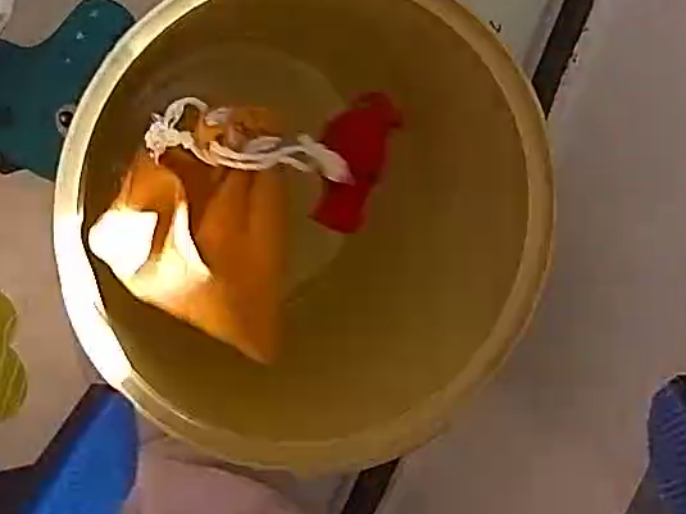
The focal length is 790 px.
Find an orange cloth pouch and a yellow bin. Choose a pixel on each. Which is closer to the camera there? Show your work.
Orange cloth pouch: at (194, 230), depth ≈ 36.6 cm
Yellow bin: at (407, 312), depth ≈ 55.5 cm
Comparison: 36.6 < 55.5
Closer: orange cloth pouch
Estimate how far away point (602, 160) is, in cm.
61.0
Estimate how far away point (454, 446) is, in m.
0.620
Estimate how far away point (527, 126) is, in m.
0.447
